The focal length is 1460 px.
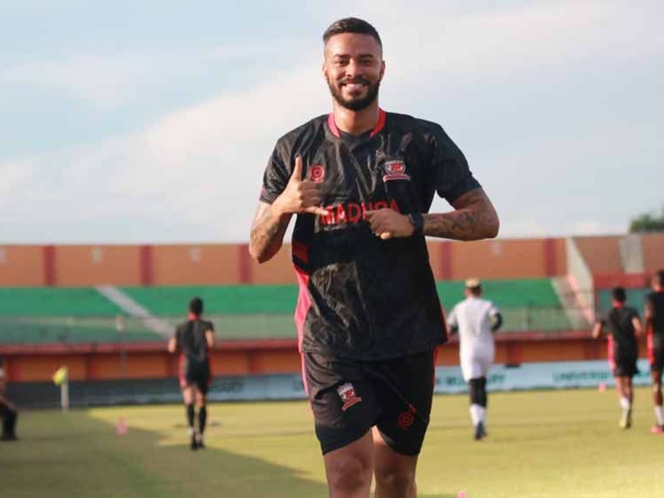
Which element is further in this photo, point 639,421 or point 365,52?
point 639,421

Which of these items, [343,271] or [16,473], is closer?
[343,271]

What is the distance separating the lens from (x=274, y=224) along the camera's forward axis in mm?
6015

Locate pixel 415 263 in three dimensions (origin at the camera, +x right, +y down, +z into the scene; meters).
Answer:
(0.35, 0.06, 6.19)

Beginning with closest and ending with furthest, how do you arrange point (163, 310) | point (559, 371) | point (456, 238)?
point (456, 238) < point (559, 371) < point (163, 310)

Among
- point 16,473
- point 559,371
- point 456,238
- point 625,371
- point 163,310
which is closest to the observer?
point 456,238

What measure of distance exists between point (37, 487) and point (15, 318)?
1530 inches

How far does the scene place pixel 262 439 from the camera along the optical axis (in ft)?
72.6

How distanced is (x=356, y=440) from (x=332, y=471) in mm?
163

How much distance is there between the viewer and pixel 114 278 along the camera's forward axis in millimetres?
65988

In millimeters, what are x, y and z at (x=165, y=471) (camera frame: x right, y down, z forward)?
(-1857, 2480, 16326)

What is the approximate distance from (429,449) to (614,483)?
233 inches

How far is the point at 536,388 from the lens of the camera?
49165 millimetres

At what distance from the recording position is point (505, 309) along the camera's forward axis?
54.0 m

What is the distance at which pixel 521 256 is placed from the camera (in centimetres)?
6920

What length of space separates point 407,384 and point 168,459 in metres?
12.3

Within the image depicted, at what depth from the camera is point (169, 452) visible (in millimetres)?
19591

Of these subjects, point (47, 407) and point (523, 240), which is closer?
point (47, 407)

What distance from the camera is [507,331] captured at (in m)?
55.4

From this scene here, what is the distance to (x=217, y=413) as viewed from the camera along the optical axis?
117 feet

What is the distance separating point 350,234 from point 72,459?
44.7 ft

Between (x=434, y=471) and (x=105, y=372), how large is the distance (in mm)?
41915

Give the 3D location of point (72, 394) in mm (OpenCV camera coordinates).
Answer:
(-8985, 5047, 50646)
